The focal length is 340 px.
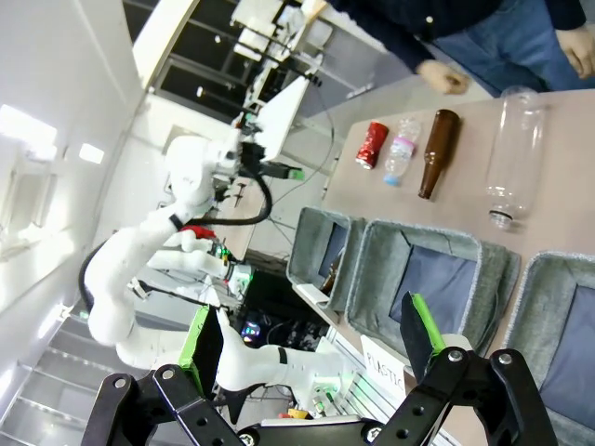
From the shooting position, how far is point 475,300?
0.398 m

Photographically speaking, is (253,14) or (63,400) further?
(253,14)

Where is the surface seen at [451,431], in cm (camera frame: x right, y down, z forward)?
(24.5, 32.1, 43.4)

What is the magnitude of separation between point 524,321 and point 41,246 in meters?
3.824

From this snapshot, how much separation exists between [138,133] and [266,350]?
5320mm

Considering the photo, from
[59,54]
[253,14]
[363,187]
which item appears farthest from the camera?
[253,14]

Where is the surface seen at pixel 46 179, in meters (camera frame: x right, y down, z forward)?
(-2.339, -0.468, 2.537)

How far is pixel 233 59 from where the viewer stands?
4.985 m

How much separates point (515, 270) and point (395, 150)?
419 millimetres

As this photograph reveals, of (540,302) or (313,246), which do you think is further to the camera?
(313,246)

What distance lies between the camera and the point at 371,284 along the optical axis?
0.670m

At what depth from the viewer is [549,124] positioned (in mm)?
434

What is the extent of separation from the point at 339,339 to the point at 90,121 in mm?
3616

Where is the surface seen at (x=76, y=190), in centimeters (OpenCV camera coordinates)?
(-267.8, -48.4, 349.8)

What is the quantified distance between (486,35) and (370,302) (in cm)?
60.3

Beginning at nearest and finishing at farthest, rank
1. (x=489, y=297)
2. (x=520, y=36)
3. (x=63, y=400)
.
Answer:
(x=489, y=297) < (x=520, y=36) < (x=63, y=400)

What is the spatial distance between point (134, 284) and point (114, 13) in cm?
260.9

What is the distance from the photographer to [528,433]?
6.5cm

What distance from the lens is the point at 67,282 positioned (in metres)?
4.000

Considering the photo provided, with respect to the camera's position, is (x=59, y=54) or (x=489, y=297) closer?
(x=489, y=297)

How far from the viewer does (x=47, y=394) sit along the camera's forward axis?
2.464 metres

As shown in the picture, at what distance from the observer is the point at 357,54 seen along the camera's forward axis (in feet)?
11.605

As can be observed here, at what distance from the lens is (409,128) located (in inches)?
29.98
